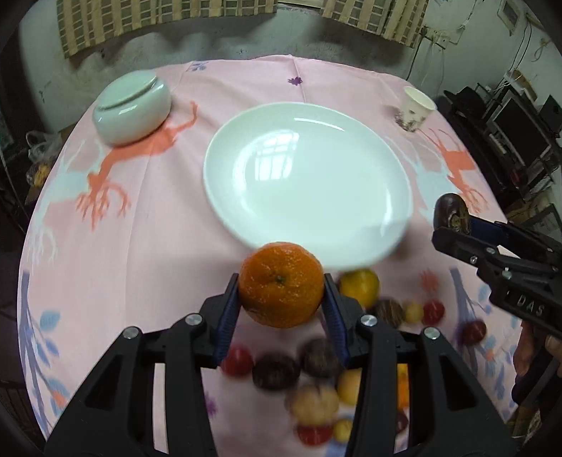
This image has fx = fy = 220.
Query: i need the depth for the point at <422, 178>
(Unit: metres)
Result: 0.302 m
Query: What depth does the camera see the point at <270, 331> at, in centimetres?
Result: 18.8 cm
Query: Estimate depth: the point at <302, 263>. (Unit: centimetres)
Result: 10.4 cm
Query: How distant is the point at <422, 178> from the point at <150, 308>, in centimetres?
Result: 41.6 cm
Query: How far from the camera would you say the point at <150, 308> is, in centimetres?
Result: 17.6 cm
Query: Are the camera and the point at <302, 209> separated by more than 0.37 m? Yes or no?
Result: No
